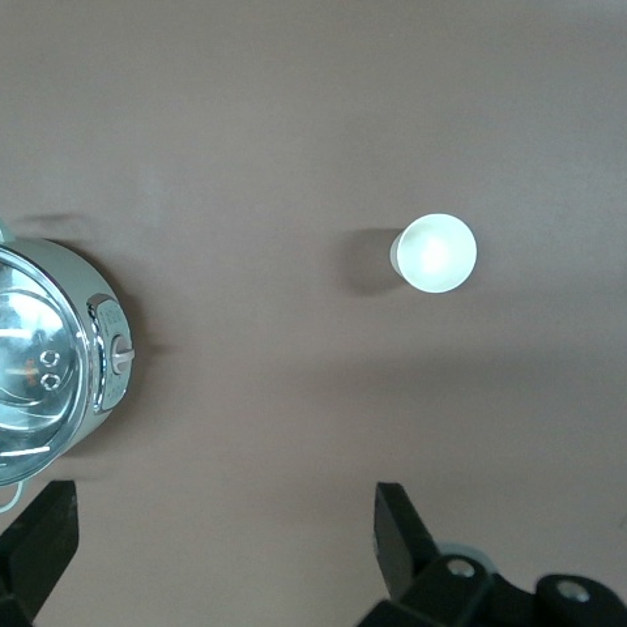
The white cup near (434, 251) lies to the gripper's right.
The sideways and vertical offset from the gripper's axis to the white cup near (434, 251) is 184 millimeters right and 99 millimeters up.
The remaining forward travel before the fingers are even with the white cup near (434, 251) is 344 millimeters.
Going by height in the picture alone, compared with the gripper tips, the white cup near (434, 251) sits higher.
